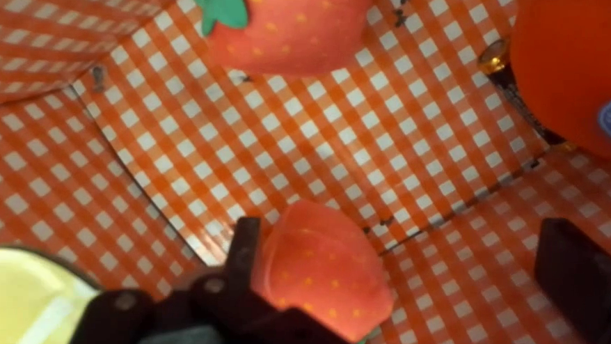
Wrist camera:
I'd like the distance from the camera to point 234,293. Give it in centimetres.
Roughly 11.4 centimetres from the viewpoint.
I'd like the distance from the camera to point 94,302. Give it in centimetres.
Roughly 10.7 centimetres from the viewpoint.
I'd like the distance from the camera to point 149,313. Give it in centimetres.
Roughly 10.7 centimetres from the viewpoint.
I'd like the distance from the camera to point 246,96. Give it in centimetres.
Roughly 24.1 centimetres from the viewpoint.
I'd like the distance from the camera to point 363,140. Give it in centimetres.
Roughly 24.5 centimetres from the viewpoint.
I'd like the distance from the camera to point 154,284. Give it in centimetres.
Roughly 22.8 centimetres from the viewpoint.
